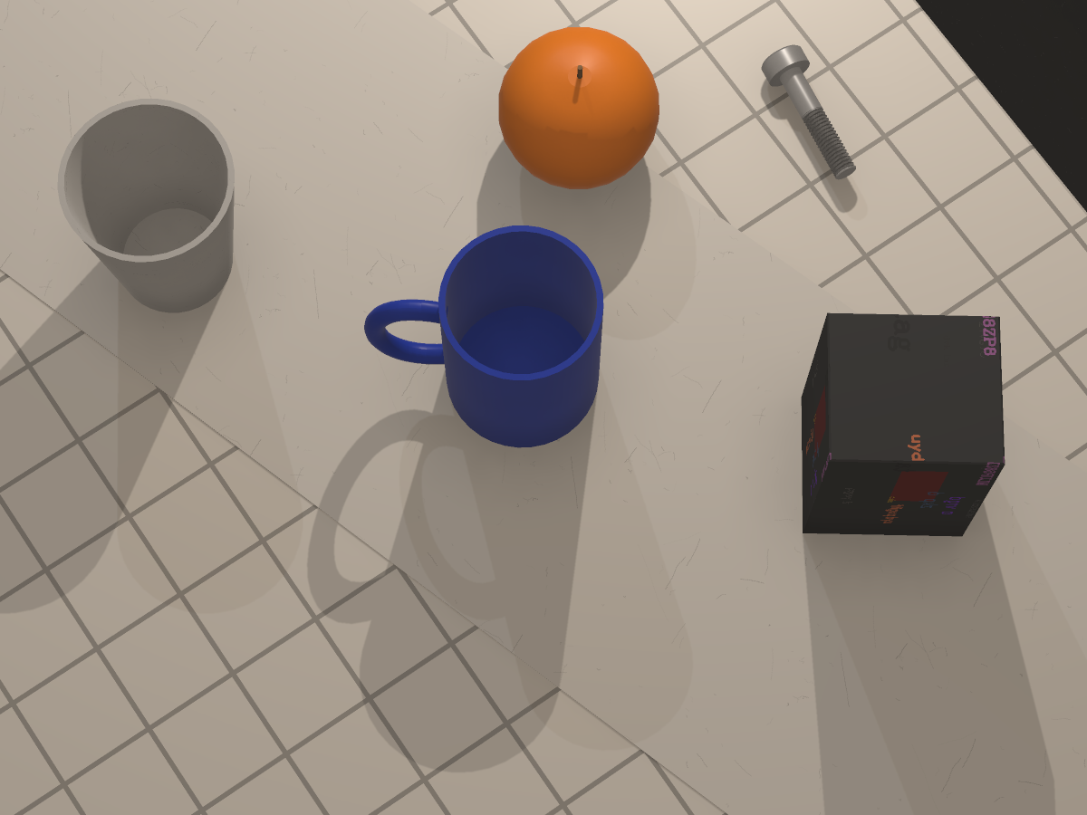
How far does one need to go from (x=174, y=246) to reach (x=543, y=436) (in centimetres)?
21.0

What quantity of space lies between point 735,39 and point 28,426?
0.41 meters

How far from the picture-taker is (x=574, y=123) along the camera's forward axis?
124.3 centimetres

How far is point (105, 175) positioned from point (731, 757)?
405 mm

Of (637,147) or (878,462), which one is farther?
(637,147)

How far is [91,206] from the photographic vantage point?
1239 millimetres

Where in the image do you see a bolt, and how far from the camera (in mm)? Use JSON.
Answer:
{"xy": [807, 105], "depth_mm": 1302}

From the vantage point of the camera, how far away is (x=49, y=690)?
1229 mm

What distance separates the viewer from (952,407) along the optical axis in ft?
3.75

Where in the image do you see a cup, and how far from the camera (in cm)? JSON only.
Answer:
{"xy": [153, 200], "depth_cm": 128.7}

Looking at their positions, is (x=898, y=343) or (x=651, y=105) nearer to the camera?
(x=898, y=343)

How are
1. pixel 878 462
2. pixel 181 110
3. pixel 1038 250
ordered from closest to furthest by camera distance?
pixel 878 462, pixel 181 110, pixel 1038 250

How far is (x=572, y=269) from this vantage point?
1.21 meters

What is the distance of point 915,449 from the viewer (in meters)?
1.14

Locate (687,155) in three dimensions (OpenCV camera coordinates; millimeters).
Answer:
(72, -127, 1312)

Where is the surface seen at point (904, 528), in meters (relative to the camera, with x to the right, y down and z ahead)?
(0.172, 0.058, 1.238)

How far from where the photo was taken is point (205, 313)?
1286 millimetres

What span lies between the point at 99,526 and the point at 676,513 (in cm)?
27.8

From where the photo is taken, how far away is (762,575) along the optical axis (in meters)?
1.25
